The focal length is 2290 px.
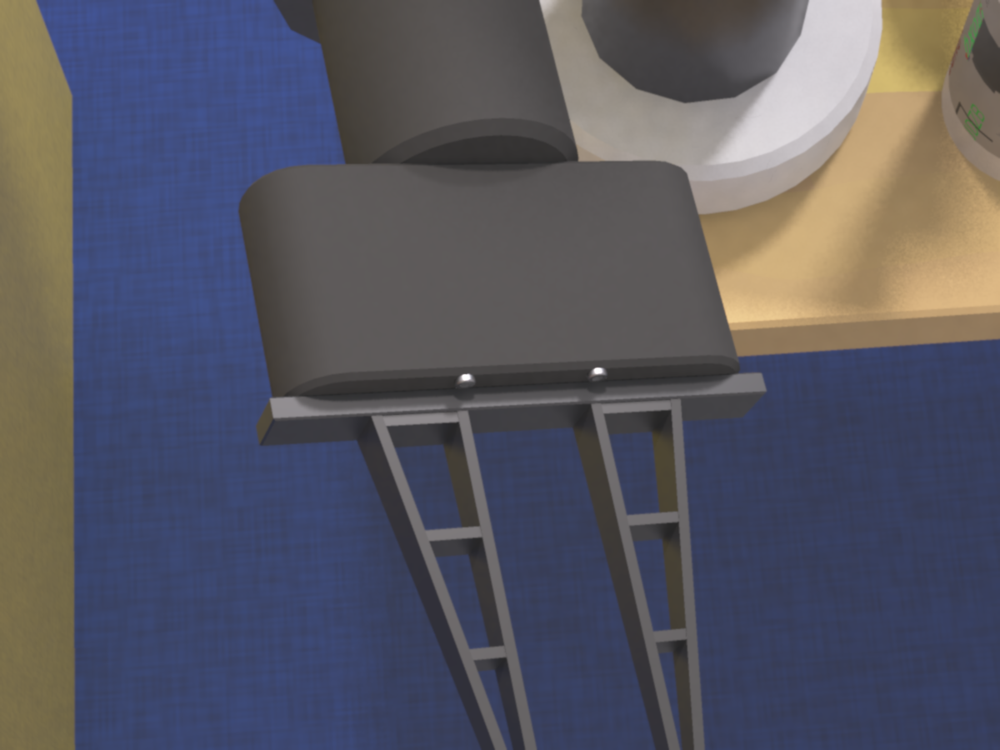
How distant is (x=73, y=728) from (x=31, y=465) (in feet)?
0.662

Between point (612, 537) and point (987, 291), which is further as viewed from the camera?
point (987, 291)

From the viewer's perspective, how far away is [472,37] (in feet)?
1.849

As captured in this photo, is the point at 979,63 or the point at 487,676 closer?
the point at 979,63

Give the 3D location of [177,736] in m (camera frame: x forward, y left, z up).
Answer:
(1.543, 0.217, -0.243)

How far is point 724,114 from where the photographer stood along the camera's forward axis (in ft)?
2.584

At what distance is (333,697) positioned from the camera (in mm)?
1552

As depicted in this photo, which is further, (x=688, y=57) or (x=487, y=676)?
(x=487, y=676)

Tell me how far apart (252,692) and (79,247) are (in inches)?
14.12

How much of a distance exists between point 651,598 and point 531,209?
1.036m

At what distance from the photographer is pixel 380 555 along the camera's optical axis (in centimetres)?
158.7

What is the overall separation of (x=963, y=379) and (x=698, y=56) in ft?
3.016

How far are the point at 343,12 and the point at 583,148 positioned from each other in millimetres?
220

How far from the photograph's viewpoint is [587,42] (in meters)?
0.798

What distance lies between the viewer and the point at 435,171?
559 millimetres

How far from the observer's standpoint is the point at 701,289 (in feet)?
1.866

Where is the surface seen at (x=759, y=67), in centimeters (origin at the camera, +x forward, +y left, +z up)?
(78.0, -8.8, 10.4)

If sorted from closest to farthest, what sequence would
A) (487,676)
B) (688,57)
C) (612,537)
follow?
(612,537) < (688,57) < (487,676)

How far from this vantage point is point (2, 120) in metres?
1.432

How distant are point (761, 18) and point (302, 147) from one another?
0.985 metres

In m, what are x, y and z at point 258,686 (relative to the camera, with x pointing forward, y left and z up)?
(1.555, 0.164, -0.211)

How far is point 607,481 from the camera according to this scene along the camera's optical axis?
0.546 metres

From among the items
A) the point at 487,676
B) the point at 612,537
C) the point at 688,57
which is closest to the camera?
the point at 612,537
